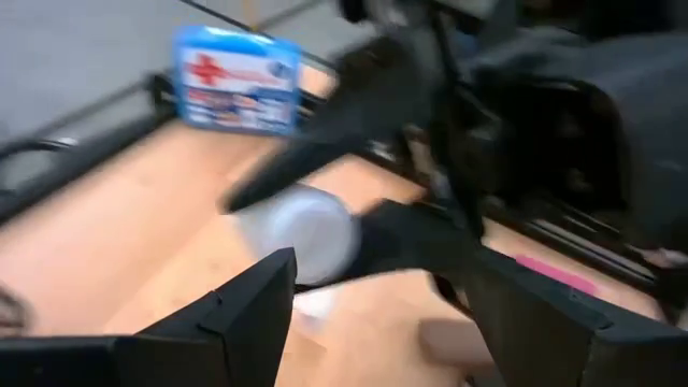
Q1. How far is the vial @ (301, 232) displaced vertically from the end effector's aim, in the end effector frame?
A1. Up: 0.3cm.

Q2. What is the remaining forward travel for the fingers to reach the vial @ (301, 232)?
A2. 1.1cm.

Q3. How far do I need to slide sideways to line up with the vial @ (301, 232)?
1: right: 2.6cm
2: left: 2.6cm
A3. 2

